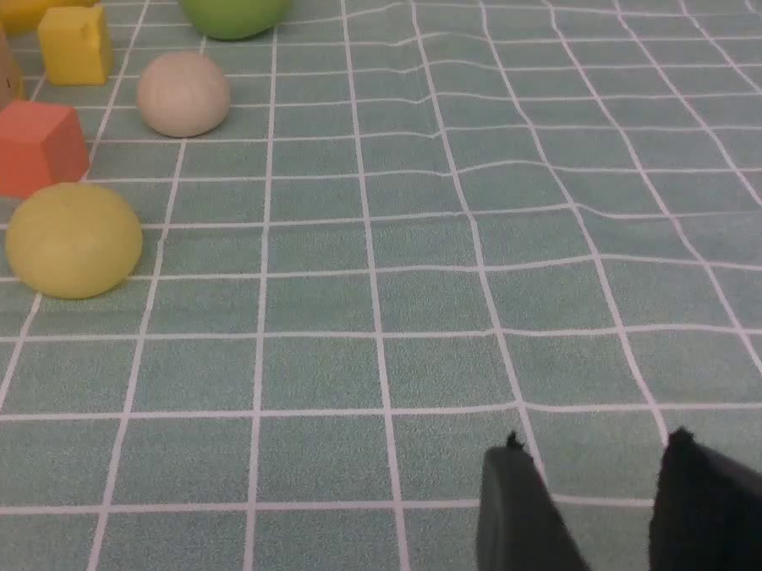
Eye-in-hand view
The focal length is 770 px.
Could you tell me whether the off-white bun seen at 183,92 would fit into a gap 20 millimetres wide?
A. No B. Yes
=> A
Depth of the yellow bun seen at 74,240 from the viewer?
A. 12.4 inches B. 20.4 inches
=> A
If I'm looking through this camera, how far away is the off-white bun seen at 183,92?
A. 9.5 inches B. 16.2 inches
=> B
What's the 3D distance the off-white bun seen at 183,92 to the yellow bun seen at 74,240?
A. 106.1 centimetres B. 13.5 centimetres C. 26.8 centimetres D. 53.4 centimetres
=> B
